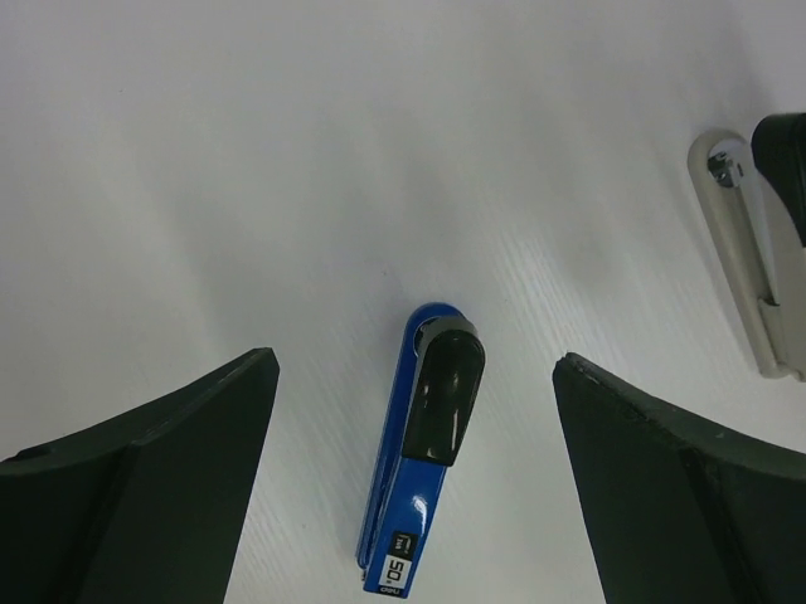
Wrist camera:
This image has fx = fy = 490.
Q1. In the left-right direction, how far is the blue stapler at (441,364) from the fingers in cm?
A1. 1.3 cm to the right.

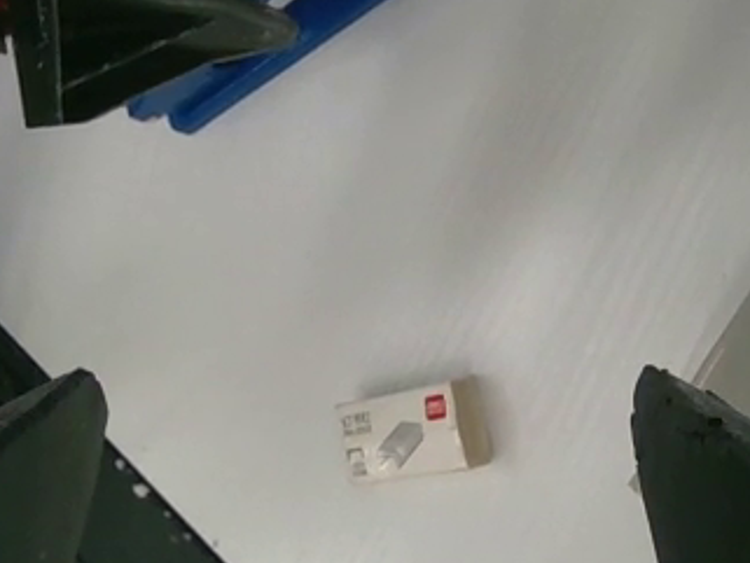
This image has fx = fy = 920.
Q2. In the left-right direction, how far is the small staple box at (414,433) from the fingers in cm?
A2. 1.3 cm to the right.

